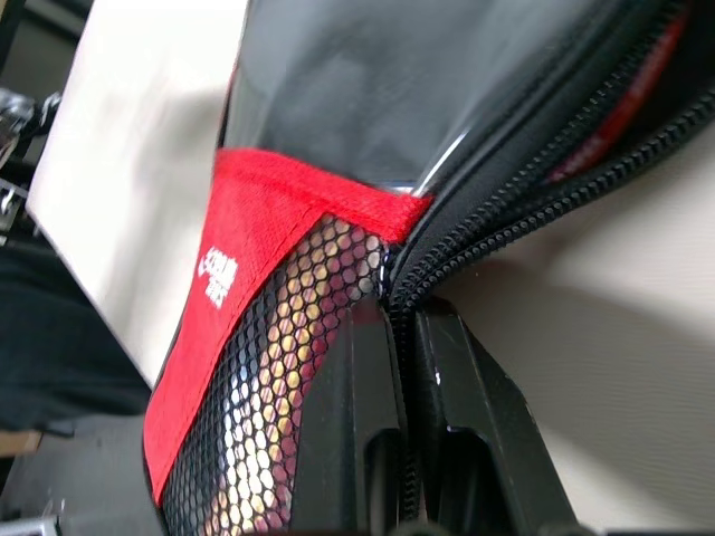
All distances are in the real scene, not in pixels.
- straight-line distance the point at (495, 403) to the point at (623, 455): 4.3 centimetres
- the point at (495, 403) distance from lens: 6.5 centimetres
- the point at (312, 348) camera depth: 10.1 centimetres
- closer to camera (the point at (180, 343) vs the point at (623, 455)): the point at (623, 455)
- the point at (679, 281) depth from viewpoint: 8.5 centimetres
- the point at (608, 479) → the point at (180, 343) length: 13.1 centimetres
